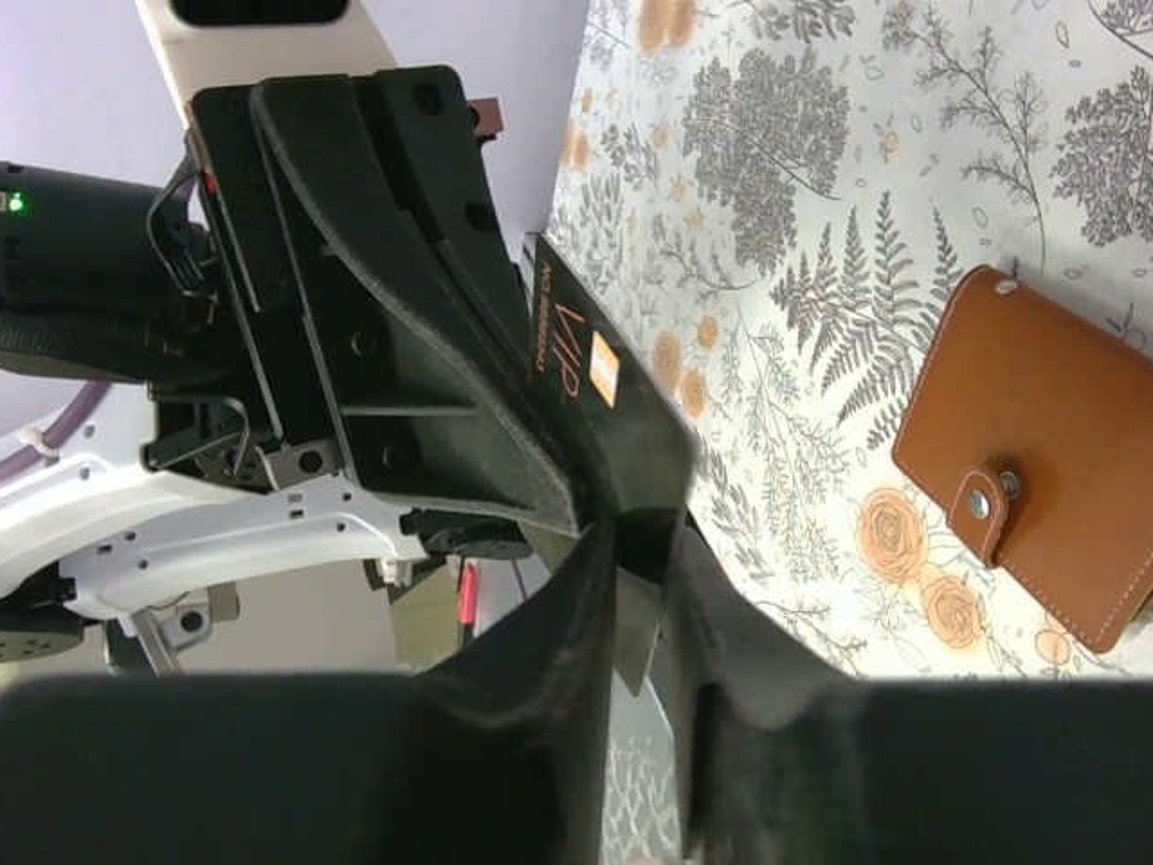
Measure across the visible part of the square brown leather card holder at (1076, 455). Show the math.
Physical span ≈ 8.2 cm
Opposite edges: (991, 567), (1130, 348)
Apparent span = sqrt((1130 - 991)^2 + (567 - 348)^2) = 259 px
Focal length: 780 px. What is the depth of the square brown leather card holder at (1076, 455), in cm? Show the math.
Depth = focal length * physical span / apparent span = 780 * 8.2 / 259 = 24.7 cm
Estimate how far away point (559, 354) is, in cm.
14.3
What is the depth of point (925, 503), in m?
0.30
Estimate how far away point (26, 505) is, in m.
0.34
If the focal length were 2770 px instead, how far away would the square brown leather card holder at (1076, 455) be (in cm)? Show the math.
Depth = focal length * physical span / apparent span = 2770 * 8.2 / 259 = 87.7 cm
